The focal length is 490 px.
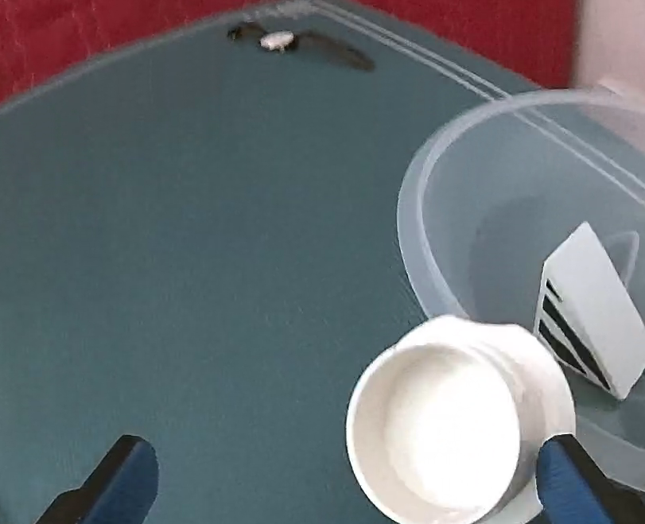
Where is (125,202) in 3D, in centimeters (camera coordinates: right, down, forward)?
(-11.4, -3.6, 26.8)

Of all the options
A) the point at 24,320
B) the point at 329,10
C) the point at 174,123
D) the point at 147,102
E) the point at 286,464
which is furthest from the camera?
the point at 329,10

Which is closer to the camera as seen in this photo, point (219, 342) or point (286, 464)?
point (286, 464)

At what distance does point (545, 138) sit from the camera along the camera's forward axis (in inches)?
9.62

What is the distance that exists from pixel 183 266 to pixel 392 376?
13.5 cm

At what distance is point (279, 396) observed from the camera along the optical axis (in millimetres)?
170

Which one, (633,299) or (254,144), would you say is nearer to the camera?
(633,299)

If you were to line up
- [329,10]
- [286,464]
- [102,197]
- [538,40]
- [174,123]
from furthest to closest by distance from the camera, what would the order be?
[538,40] > [329,10] > [174,123] > [102,197] > [286,464]

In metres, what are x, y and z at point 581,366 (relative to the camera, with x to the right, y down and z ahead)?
(0.090, 0.035, 0.151)

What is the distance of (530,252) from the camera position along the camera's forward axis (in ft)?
0.678

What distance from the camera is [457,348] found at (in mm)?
112

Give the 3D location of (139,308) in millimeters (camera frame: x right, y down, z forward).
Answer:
(-82, 20, 208)

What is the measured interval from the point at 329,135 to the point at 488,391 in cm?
21.4

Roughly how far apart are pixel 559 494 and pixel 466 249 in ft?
0.410

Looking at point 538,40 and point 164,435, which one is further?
point 538,40

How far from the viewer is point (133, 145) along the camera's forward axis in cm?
31.6

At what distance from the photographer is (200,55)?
42.4cm

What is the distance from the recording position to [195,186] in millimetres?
270

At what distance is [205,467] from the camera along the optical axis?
0.152 m

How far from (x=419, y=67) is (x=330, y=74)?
0.068m

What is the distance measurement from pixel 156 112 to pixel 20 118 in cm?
18.2

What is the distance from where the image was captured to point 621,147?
0.244m

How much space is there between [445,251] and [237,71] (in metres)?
0.281
